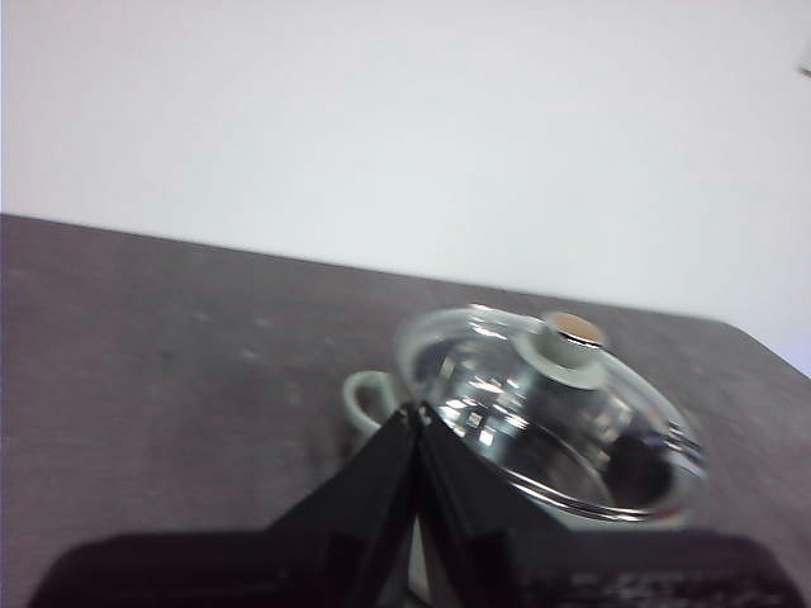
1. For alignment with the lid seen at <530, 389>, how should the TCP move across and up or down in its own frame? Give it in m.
right 0.087 m, then down 0.140 m
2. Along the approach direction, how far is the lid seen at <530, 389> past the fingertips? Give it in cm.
~27.0 cm
